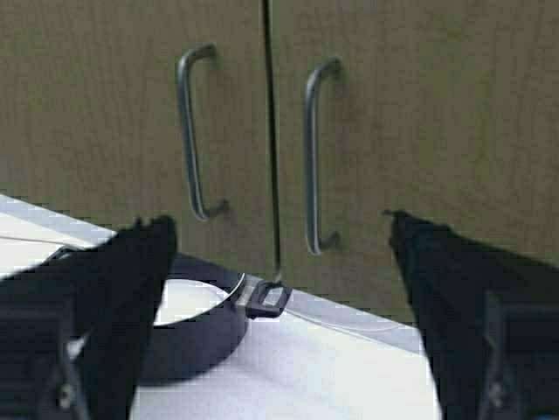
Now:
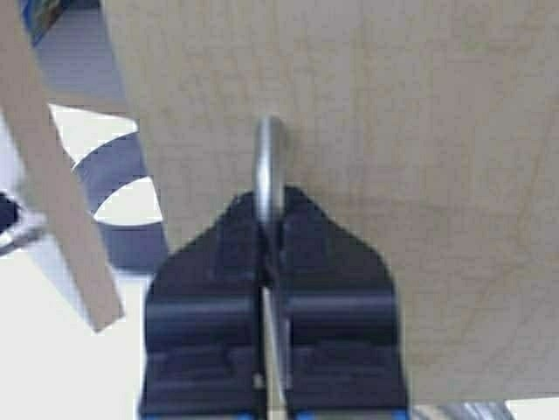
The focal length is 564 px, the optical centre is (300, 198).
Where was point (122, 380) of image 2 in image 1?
out of view
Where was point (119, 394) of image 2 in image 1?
out of view
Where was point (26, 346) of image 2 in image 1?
out of view
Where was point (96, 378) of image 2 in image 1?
out of view
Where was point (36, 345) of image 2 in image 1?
out of view
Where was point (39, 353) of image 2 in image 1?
out of view
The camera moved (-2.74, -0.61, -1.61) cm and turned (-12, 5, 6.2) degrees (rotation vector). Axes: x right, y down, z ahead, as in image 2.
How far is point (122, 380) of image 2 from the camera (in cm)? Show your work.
Match in image 1: out of view, so can't triangulate
Depth ≈ 51.0 cm
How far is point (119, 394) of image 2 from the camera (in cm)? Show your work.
Match in image 1: out of view, so can't triangulate
Depth ≈ 49.9 cm
